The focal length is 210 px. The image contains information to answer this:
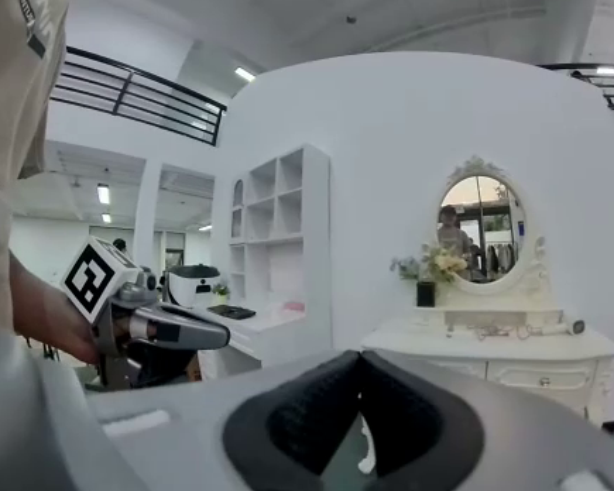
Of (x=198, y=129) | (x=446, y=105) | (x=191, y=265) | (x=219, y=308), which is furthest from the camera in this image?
(x=198, y=129)

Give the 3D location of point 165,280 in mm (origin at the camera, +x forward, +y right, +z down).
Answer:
(2259, -1573, 370)

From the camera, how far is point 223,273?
8.278ft

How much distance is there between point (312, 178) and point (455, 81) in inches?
46.19

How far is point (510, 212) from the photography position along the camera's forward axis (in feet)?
2.492

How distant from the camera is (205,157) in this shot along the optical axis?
312.9 centimetres

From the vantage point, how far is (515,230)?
0.738 meters

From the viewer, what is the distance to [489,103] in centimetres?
80.0

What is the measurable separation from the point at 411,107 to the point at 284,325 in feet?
5.216

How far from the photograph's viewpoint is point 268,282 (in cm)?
199.4

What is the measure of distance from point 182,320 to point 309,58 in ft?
14.819

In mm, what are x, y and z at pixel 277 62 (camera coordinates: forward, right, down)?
(3217, -696, -3233)

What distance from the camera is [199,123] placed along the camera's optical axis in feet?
10.662

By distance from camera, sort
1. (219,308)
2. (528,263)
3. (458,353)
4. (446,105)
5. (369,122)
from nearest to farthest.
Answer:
1. (458,353)
2. (528,263)
3. (446,105)
4. (369,122)
5. (219,308)

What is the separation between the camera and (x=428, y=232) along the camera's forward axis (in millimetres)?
1029

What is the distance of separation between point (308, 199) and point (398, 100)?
93.9 centimetres

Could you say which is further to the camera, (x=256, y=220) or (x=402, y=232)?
(x=256, y=220)

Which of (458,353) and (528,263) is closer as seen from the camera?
(458,353)

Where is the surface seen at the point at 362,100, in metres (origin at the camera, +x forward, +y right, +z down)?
(1.421, 0.374, -1.122)

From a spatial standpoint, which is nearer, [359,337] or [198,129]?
[359,337]

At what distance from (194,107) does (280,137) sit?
7.337ft

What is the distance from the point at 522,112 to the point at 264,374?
1.523m

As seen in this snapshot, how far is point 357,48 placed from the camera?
2957mm
